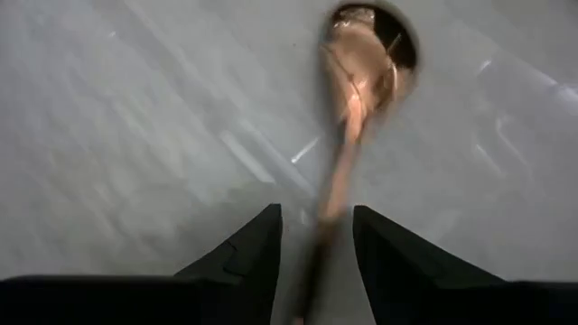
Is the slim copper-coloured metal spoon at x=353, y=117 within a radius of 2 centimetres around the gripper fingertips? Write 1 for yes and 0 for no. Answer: 0
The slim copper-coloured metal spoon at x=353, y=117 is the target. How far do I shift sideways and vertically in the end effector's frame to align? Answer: right 1.4 centimetres, up 3.3 centimetres
